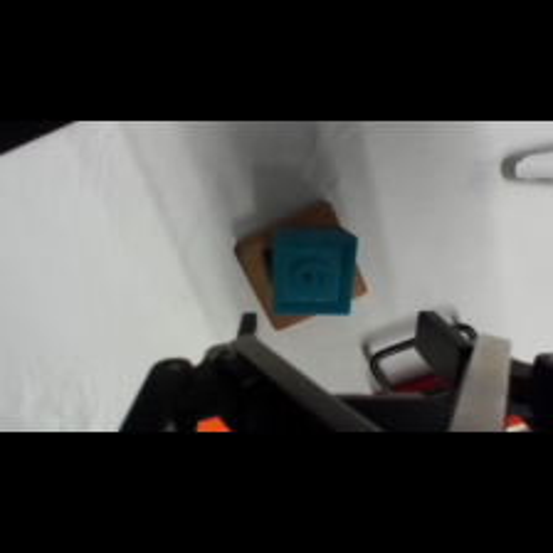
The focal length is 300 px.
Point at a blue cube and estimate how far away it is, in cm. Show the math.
Pixel: (314, 270)
Opposite edges: (272, 271), (354, 271)
Size in the image = 354 - 272 = 82 px
Real size ≈ 5.4 cm
Depth = focal length * real size / size in the image = 300 * 5.4 / 82 = 19.8 cm
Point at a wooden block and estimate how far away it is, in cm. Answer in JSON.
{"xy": [250, 250], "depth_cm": 24.6}
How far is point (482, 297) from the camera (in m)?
0.293
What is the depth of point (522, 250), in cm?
27.8
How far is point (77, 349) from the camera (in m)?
0.318
